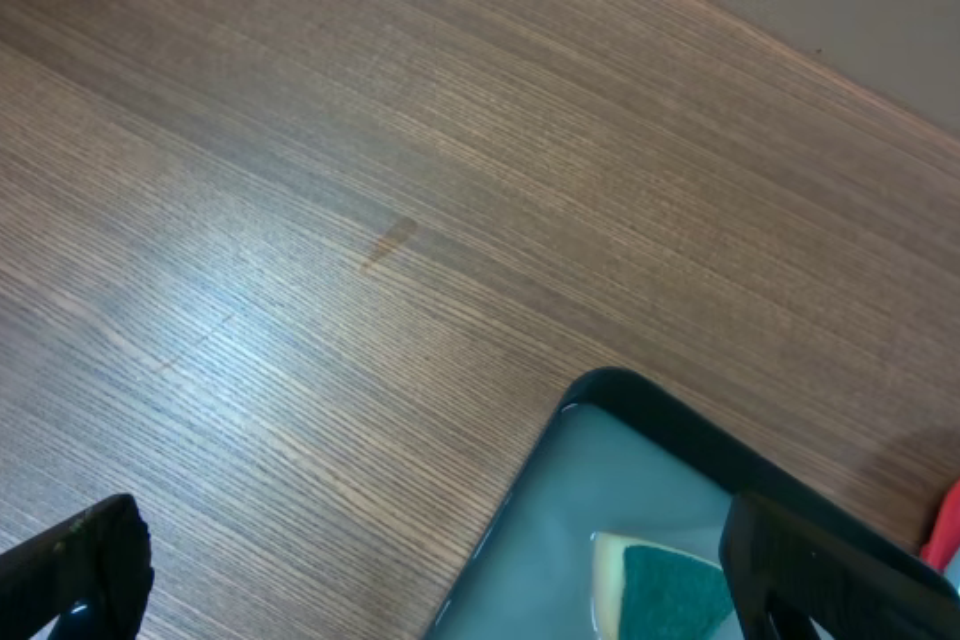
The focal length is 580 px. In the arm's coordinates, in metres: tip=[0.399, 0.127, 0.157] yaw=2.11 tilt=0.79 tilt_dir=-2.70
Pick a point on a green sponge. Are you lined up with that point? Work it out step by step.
Green sponge: at (662, 601)
Going straight down, the gripper lands at: (396, 520)
Error right in the picture ≈ 0.104 m
Error up in the picture ≈ -0.029 m
Picture right, in the arm's axes = (cos(yaw), sin(yaw)) = (cos(2.11), sin(2.11)) = (-0.513, 0.858)
Picture up, in the arm's axes = (-sin(yaw), cos(yaw)) = (-0.858, -0.513)
Move = error right × picture right + error up × picture up = 0.104 × (-0.513, 0.858) + (-0.029) × (-0.858, -0.513) = (-0.028, 0.104) m
Target = tip + move = (0.399, 0.127) + (-0.028, 0.104) = (0.371, 0.231) m
Length of the move = √((-0.028)² + 0.104²) = 0.108 m
Lined up (within 0.02 m)? 0.108 ≥ 0.02, so no
